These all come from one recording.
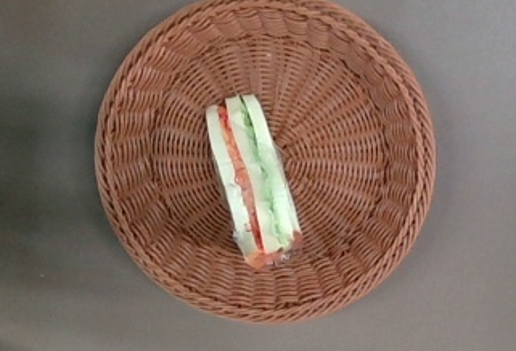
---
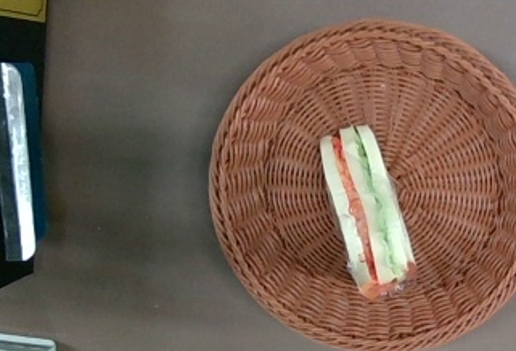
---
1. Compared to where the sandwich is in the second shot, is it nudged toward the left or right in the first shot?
left
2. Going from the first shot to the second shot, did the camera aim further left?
yes
